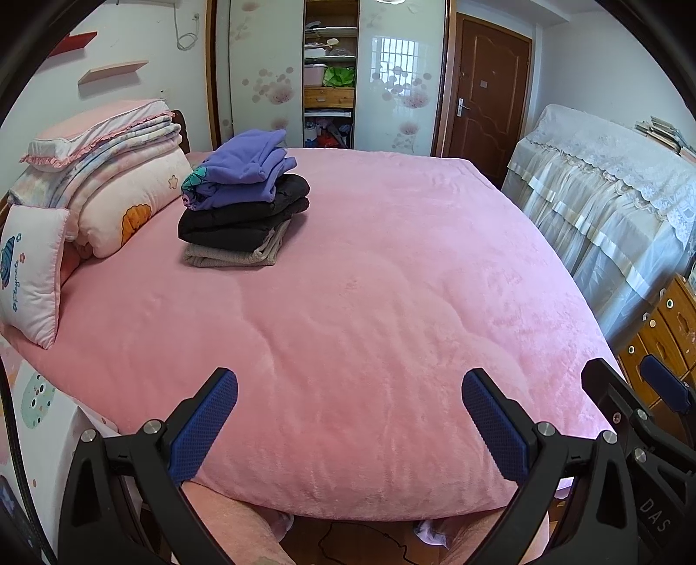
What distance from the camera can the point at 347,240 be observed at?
0.700 metres

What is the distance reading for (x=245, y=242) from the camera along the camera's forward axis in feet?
1.887

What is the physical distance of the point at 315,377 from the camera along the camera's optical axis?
40.9 centimetres

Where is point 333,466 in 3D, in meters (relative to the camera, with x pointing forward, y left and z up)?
(0.310, 0.019, -0.232)

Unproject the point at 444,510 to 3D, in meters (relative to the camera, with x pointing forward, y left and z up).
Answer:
(0.271, -0.139, -0.308)

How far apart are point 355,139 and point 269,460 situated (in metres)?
2.425

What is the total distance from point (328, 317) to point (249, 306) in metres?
0.164

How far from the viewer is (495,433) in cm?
7.7

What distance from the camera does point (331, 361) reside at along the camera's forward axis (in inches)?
17.03

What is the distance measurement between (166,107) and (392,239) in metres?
1.106

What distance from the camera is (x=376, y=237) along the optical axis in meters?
0.715

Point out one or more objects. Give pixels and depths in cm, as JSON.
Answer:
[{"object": "bed", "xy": [369, 304], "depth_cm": 52.9}, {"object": "pillows", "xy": [126, 204], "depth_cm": 66.2}]

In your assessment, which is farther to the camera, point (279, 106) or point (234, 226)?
point (279, 106)

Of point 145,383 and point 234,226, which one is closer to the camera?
point 145,383

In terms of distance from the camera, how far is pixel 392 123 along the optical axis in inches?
77.11

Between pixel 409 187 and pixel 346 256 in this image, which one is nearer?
pixel 346 256

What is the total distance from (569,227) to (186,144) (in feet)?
8.462

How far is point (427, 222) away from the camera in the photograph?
792 millimetres
